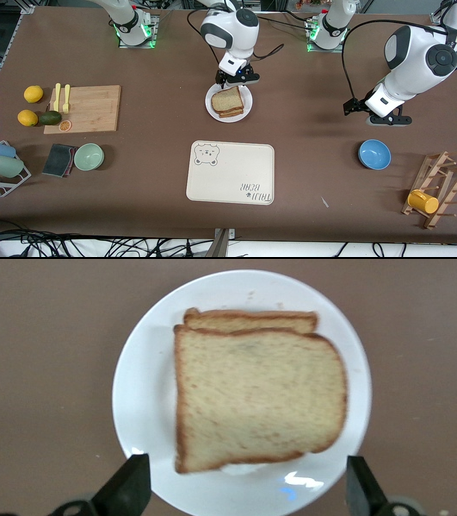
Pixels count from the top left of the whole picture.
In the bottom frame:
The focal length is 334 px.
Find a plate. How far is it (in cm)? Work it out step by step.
Position in the image: (143, 383)
Opposite edges: (165, 297), (321, 495)
Apparent span = sqrt((321 - 165)^2 + (495 - 297)^2) = 252 px
True span: about 22.8 cm
Depth = focal length * true span / apparent span = 334 * 22.8 / 252 = 30.2 cm
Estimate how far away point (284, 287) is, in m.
0.294
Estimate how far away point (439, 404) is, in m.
0.356
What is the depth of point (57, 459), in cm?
30.7
